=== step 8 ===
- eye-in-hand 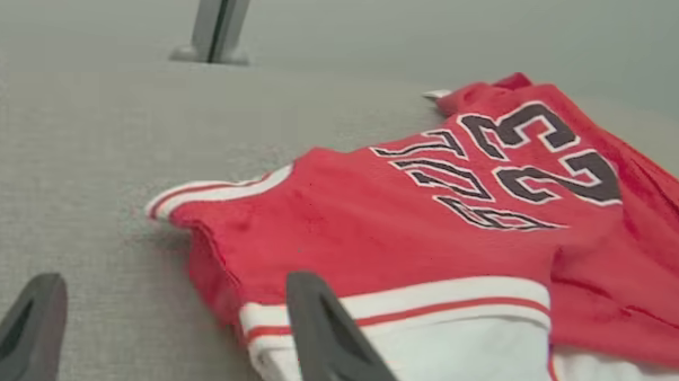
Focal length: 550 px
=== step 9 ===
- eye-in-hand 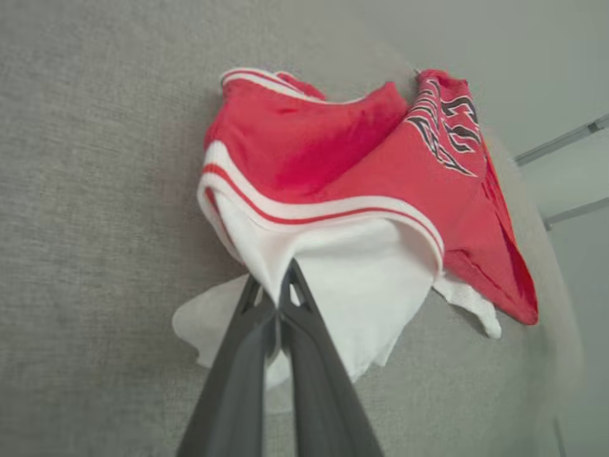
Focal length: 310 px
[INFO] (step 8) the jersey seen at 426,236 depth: 237 mm
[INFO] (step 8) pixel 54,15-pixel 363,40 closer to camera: pixel 54,15
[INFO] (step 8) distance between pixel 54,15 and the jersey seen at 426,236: 589 mm
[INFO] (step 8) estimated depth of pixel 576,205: 334 mm
